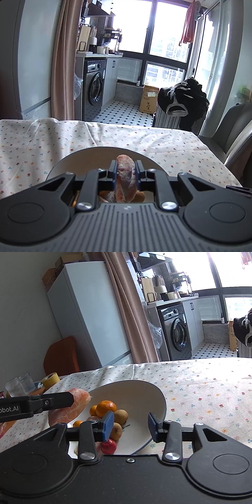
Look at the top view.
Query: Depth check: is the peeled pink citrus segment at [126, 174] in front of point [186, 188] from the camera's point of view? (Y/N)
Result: N
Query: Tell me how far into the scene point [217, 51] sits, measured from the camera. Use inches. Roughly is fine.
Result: 43 in
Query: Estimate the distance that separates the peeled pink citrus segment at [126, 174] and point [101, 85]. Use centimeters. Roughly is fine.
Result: 192 cm
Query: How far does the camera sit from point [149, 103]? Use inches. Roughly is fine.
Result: 92 in
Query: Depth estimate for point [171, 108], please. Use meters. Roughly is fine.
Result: 1.12 m
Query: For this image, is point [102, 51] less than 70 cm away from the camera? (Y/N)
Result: N
